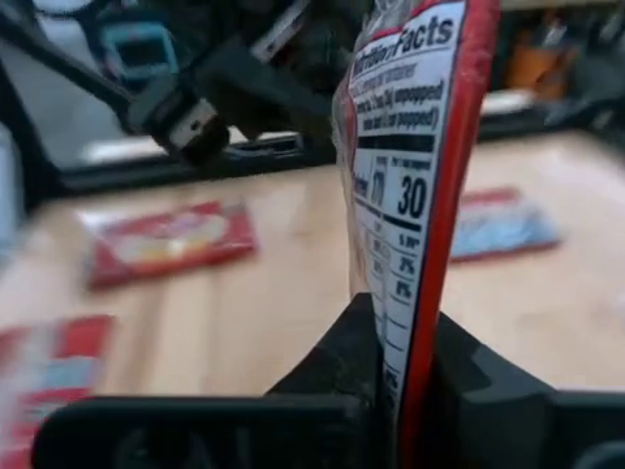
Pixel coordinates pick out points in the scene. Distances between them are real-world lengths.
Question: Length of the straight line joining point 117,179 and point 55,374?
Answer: 29.4 cm.

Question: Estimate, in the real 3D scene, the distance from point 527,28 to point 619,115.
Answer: 240.4 cm.

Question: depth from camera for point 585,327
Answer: 29.0 cm.

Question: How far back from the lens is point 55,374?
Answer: 30.0 cm.

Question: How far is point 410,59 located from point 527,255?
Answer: 34.3 cm.

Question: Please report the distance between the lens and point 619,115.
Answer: 54.1 cm.

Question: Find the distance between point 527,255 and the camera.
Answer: 35.8 cm.

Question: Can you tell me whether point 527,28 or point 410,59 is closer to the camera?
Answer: Point 410,59.

